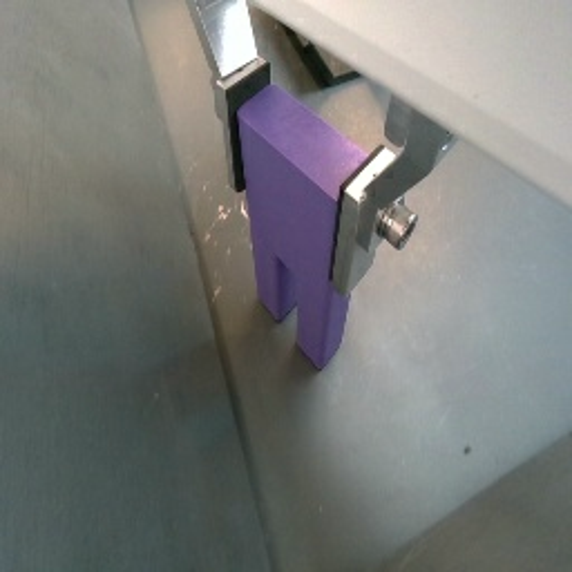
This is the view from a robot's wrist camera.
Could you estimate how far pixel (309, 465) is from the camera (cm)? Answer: roughly 17.7 cm
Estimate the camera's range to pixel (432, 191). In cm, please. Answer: roughly 25.2 cm
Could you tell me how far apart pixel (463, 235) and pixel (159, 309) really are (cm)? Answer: roughly 19.8 cm
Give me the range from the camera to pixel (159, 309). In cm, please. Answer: roughly 17.5 cm
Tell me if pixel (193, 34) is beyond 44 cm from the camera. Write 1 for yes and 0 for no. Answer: 0
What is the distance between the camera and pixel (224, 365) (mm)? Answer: roughly 200 mm
